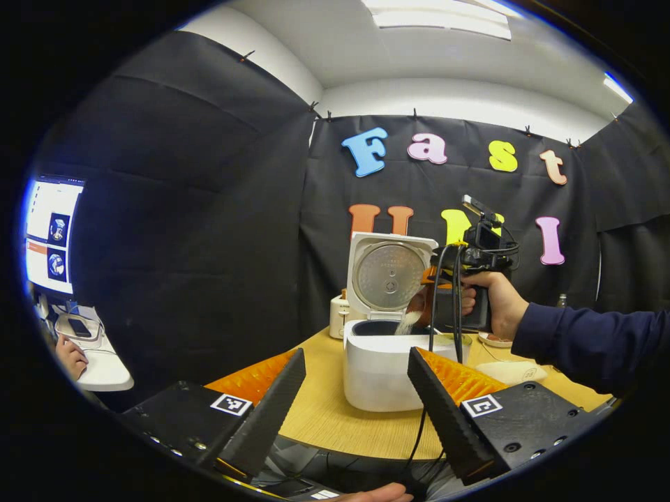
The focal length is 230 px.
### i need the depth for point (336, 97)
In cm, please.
~168.7 cm.

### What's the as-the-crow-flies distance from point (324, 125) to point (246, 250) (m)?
~0.966 m.

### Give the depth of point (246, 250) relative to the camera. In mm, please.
~843 mm.

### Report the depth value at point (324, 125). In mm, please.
~1171 mm.

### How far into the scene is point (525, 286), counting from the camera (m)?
~0.743 m.

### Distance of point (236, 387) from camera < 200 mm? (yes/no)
Yes.

